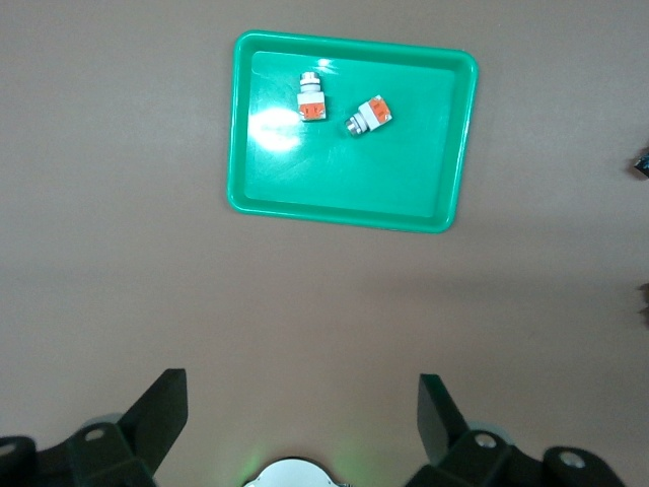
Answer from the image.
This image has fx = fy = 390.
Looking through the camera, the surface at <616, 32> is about 0.54 m away.
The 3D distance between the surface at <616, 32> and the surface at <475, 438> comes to 0.66 m.
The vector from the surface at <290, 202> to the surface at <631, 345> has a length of 0.60 m.
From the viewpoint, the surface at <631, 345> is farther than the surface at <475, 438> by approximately 0.53 m.
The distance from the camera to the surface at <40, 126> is 0.59 m.
